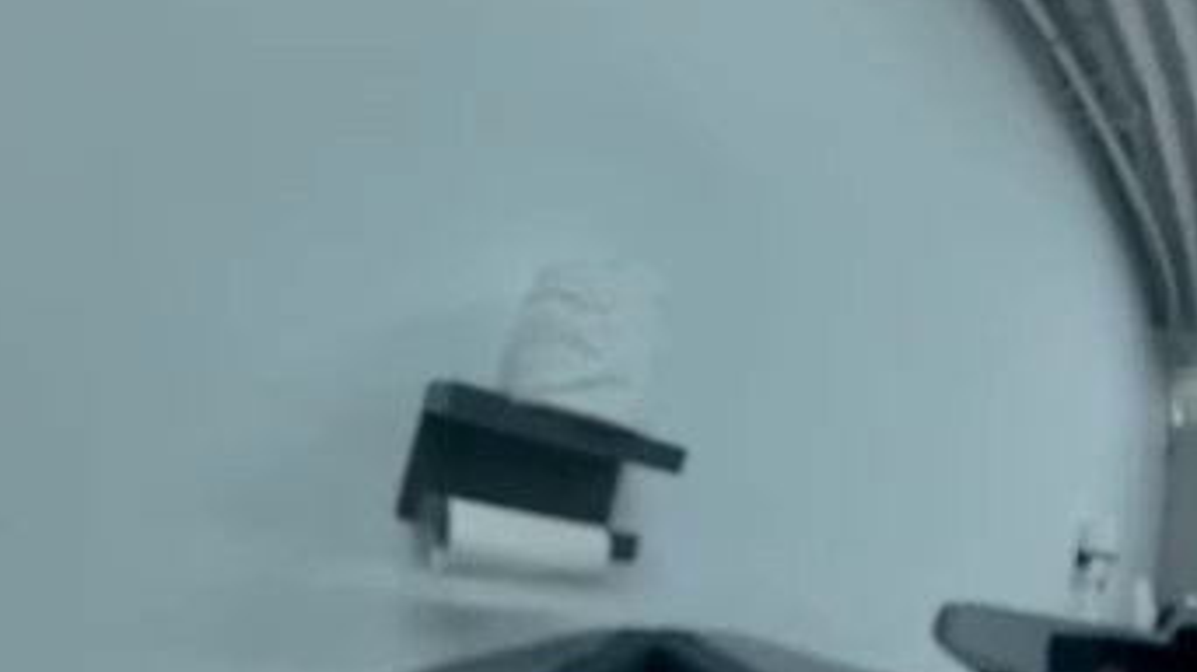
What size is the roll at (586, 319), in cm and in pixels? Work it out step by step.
True size ≈ 9.9 cm
Endpoints: (566, 408), (600, 261)
Size in pixels = sqrt((600 - 566)^2 + (408 - 261)^2) = 151 px
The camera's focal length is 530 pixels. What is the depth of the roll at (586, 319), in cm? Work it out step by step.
Depth = focal length * true size / size in pixels = 530 * 9.9 / 151 = 34.7 cm
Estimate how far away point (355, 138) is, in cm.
34.3
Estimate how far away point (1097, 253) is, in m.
1.526
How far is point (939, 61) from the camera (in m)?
0.883
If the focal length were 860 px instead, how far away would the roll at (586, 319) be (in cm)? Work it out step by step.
Depth = focal length * true size / size in pixels = 860 * 9.9 / 151 = 56.4 cm
